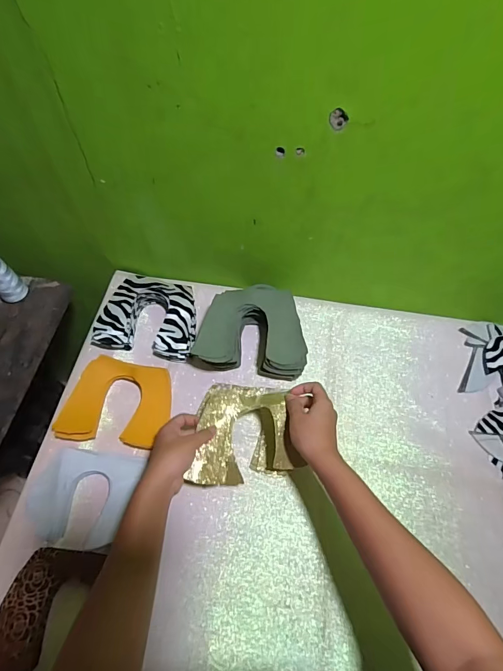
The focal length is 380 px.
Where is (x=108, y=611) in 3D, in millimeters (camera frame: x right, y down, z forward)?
(-133, 257, 355)

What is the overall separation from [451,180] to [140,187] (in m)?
0.424

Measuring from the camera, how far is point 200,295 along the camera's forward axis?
727 millimetres

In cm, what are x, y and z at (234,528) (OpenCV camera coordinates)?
(-2.3, 26.8, 52.9)

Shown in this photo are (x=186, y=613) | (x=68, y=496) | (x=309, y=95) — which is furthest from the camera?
(x=68, y=496)

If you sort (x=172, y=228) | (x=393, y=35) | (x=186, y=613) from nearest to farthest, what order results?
(x=393, y=35)
(x=186, y=613)
(x=172, y=228)

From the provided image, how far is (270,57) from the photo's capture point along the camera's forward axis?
1.276ft

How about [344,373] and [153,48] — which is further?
[344,373]

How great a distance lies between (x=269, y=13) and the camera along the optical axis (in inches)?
14.12

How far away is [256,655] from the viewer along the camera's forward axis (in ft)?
1.520

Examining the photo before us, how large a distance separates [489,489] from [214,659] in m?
0.436

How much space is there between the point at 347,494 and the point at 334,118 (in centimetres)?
41.2

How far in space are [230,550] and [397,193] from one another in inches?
20.83

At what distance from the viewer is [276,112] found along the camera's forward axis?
433 mm

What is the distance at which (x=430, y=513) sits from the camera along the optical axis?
0.538 m

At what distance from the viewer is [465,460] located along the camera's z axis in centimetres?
57.2

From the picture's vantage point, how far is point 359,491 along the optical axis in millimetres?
410

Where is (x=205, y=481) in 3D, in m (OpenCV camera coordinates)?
(-0.060, 0.189, 0.493)

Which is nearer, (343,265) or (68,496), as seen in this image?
(68,496)

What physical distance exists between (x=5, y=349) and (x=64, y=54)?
0.471 m

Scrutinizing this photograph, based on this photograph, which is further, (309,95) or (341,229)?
(341,229)

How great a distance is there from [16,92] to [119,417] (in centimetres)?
45.5

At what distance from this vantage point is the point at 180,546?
1.677 ft
